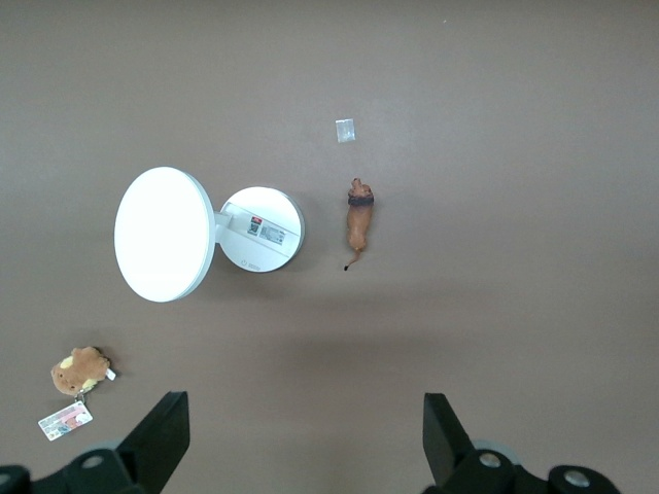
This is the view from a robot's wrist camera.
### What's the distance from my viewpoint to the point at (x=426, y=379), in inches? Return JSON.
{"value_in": 23.1}

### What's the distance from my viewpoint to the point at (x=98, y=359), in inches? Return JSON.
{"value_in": 23.7}

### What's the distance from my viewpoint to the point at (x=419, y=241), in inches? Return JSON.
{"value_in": 22.2}

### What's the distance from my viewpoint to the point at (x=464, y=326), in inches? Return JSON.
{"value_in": 22.6}

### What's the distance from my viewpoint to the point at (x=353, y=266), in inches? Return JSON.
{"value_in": 22.6}

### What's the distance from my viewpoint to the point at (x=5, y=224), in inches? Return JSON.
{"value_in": 23.8}

